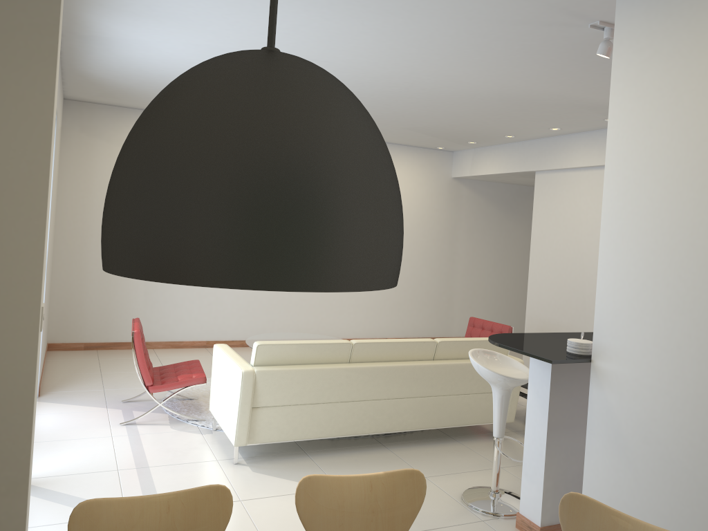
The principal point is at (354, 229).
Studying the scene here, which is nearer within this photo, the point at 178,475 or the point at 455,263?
the point at 178,475

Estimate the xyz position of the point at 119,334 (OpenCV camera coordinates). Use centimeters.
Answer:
(-309, 140, 808)

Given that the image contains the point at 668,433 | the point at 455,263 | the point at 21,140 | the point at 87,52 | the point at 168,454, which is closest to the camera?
the point at 21,140

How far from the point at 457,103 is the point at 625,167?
3509 millimetres

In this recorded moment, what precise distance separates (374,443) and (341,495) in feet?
9.93

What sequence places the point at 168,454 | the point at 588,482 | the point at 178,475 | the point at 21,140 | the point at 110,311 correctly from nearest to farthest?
the point at 21,140, the point at 588,482, the point at 178,475, the point at 168,454, the point at 110,311

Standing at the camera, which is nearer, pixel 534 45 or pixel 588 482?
pixel 588 482

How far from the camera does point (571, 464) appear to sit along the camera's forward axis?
376 cm

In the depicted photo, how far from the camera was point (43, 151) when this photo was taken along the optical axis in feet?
8.06

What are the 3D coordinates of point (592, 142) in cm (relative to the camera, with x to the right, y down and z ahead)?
(291, -105, 745)

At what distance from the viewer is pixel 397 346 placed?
4.98 metres

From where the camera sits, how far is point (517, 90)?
18.7 ft

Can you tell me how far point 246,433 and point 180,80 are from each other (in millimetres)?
3838

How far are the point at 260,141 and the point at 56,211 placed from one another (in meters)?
7.64

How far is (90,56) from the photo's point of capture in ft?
18.1

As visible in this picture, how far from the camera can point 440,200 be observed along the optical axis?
1009cm

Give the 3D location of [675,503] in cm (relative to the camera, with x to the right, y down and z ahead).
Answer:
(143, 122, 273)

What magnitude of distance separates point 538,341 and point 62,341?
21.0ft

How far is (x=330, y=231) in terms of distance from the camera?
1.00 metres

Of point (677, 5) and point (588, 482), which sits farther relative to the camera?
point (588, 482)

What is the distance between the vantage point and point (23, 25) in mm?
2412

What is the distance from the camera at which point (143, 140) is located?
41.3 inches

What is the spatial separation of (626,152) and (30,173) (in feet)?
9.01
